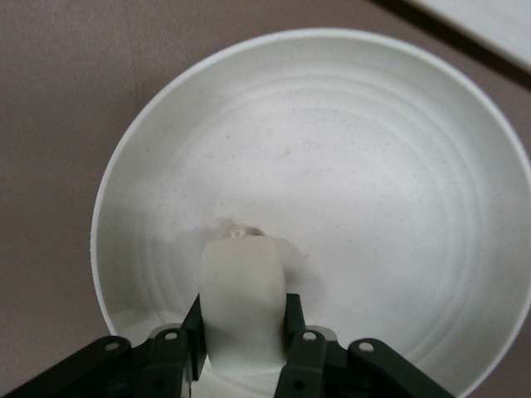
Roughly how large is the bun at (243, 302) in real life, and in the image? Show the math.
Real size ≈ 5.8 cm
Opposite edges: (243, 235), (243, 374)
Size in the image = 374 - 235 = 139 px
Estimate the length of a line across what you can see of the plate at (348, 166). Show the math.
Real size ≈ 13.0 cm
Opposite edges: (304, 308), (349, 31)
Size in the image = √((349 - 304)² + (308 - 31)²) = 281 px
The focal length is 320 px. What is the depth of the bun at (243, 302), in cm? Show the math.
Depth = focal length × real size / size in the image = 320 × 5.8 / 139 = 13.4 cm
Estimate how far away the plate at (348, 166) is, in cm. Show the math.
Depth = focal length × real size / size in the image = 320 × 13.0 / 281 = 14.8 cm
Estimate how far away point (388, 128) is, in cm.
14.5
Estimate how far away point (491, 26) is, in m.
0.138
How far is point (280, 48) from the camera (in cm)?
12.4
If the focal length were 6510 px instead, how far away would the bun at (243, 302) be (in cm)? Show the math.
Depth = focal length × real size / size in the image = 6510 × 5.8 / 139 = 271.6 cm
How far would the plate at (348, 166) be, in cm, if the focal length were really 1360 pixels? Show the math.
Depth = focal length × real size / size in the image = 1360 × 13.0 / 281 = 62.9 cm
